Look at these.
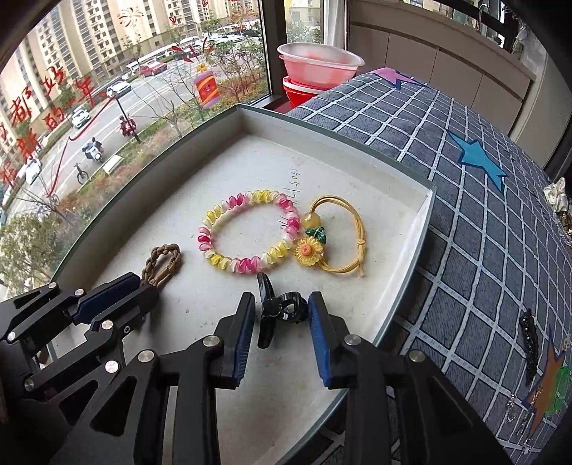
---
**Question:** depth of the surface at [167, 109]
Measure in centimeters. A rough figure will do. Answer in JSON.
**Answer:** {"value_cm": 65}

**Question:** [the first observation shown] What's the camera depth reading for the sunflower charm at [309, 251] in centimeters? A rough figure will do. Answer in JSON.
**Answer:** {"value_cm": 14}

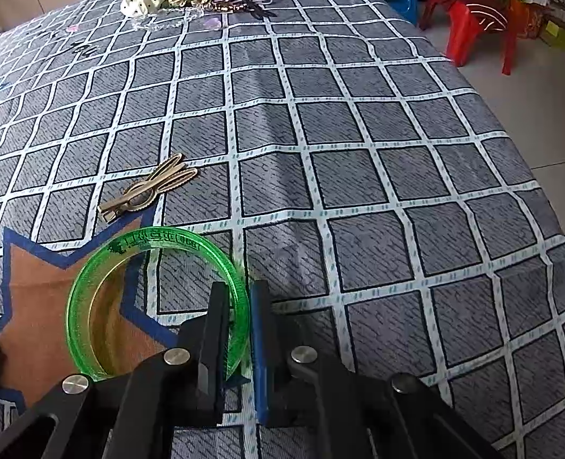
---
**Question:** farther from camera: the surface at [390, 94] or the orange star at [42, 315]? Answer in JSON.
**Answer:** {"value": "surface at [390, 94]"}

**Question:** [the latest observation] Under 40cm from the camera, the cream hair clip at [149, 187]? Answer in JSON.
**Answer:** {"value": true}

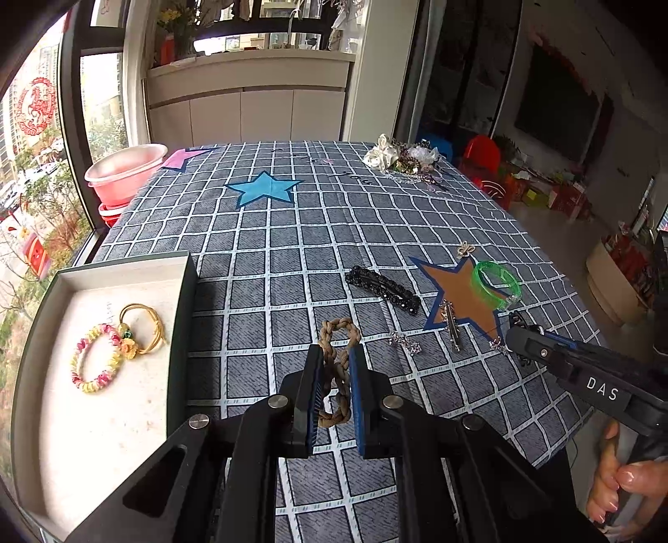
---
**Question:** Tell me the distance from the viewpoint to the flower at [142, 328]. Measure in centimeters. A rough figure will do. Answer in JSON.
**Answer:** {"value_cm": 19}

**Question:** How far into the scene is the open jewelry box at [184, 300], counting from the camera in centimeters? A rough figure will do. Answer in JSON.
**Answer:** {"value_cm": 19}

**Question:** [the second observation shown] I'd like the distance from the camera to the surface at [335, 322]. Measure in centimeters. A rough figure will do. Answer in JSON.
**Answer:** {"value_cm": 13}

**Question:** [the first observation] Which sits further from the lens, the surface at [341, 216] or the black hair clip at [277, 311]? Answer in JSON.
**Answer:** {"value": "surface at [341, 216]"}

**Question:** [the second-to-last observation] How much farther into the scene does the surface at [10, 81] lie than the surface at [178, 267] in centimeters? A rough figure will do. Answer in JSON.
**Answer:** {"value_cm": 11}

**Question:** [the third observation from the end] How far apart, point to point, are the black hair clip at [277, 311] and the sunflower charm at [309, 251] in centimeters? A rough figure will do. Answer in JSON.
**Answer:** {"value_cm": 4}

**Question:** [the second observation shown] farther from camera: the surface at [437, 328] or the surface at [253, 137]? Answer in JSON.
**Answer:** {"value": "surface at [253, 137]"}

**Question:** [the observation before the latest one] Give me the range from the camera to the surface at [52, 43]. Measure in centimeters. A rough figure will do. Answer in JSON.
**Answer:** {"value_cm": 28}

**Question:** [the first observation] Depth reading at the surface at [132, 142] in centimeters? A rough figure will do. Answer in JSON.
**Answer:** {"value_cm": 62}

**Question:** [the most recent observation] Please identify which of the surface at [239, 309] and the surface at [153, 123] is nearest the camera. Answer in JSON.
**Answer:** {"value": "surface at [239, 309]"}

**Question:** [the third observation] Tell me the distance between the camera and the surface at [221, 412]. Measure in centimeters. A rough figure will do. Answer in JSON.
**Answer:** {"value_cm": 16}

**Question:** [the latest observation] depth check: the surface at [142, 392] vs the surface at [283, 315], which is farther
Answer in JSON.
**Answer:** {"value": "surface at [283, 315]"}

